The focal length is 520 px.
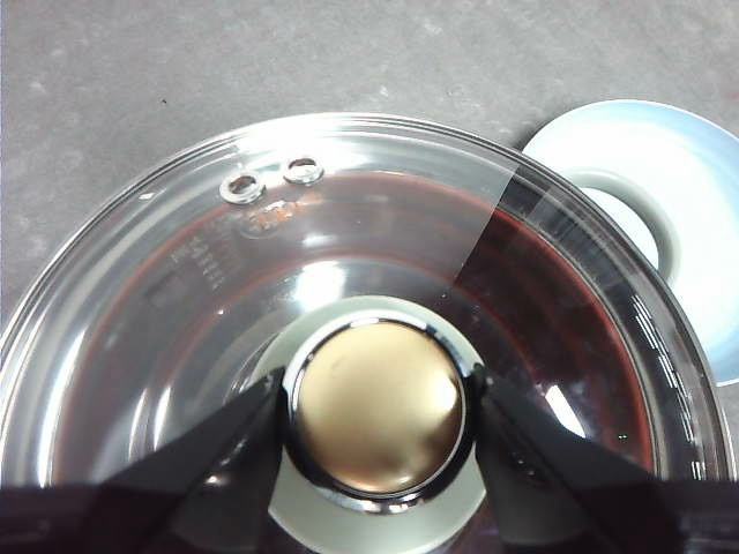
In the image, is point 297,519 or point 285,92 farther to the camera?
point 285,92

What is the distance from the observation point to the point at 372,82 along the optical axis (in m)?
0.40

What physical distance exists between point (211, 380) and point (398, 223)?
0.10 m

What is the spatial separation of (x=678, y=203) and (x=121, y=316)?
362 mm

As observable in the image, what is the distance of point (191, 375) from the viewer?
22.0cm

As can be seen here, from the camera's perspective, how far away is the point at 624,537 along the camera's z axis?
0.224 ft

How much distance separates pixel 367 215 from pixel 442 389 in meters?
0.12

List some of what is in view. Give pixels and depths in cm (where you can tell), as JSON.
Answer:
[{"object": "lid", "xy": [348, 266]}, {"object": "knob", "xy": [378, 404], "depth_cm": 12.3}]

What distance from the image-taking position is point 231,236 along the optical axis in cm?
21.5

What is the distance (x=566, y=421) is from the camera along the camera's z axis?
21.4 centimetres

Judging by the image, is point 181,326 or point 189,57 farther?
point 189,57

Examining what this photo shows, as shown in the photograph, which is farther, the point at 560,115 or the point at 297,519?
the point at 560,115

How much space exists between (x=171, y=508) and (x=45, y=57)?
42.2cm

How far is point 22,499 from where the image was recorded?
0.183 feet

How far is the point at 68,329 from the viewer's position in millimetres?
186

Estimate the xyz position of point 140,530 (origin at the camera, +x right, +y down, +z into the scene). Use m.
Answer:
(-0.031, 0.033, 0.068)

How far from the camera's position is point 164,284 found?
20.7 cm

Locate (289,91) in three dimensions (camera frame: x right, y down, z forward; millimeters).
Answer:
(-66, -137, 388)
